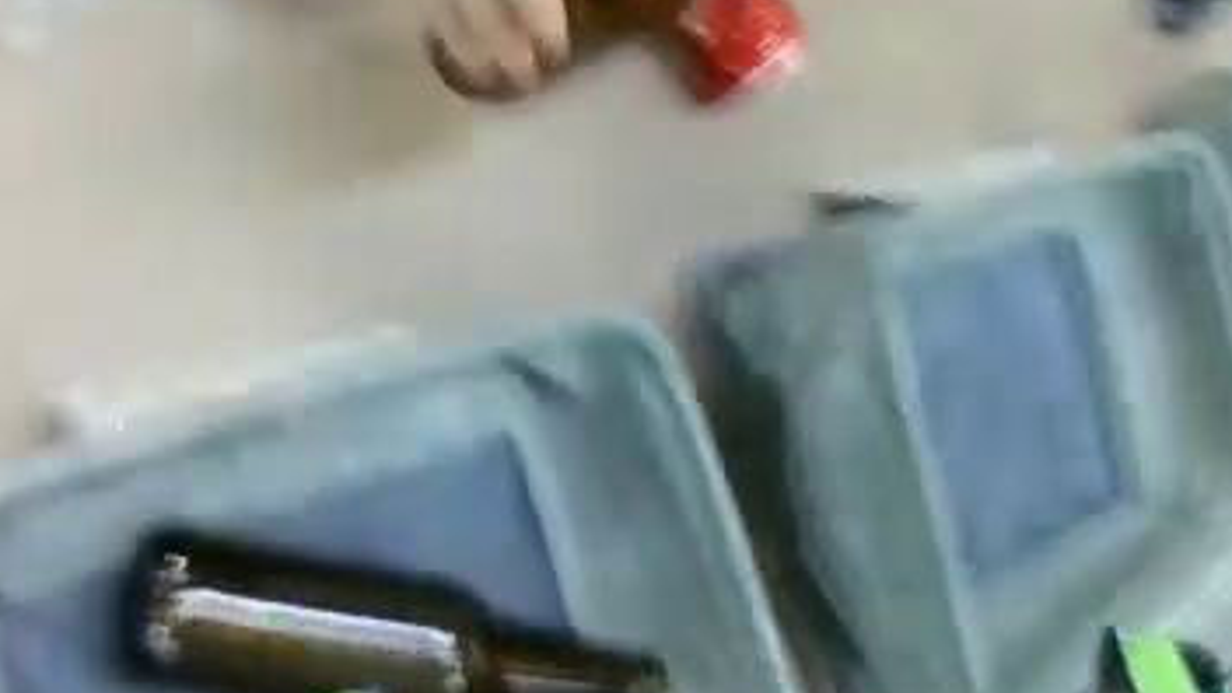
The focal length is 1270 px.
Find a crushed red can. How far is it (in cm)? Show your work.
Location: (747, 33)
Edges: (688, 51), (790, 5)
Size in the image = sqrt((790 - 688)^2 + (51 - 5)^2) = 112 px
Real size: about 5.0 cm
Depth = focal length * real size / size in the image = 1270 * 5.0 / 112 = 56.7 cm
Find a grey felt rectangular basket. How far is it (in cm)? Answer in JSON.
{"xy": [988, 407], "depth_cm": 63.3}
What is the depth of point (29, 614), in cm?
36.9
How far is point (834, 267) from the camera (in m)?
0.49
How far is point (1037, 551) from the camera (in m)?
0.64
